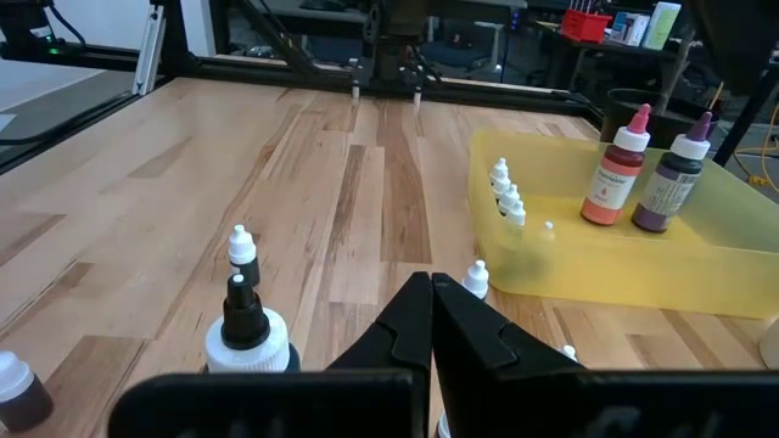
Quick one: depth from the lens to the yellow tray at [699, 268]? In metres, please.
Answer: approx. 0.284 metres
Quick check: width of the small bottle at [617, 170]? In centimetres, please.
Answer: approx. 3.5 centimetres
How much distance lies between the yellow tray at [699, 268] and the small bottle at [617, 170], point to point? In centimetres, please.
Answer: approx. 11.9 centimetres
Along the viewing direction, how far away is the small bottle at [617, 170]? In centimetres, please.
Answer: approx. 37.0 centimetres
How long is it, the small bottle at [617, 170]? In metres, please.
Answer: approx. 0.119 metres
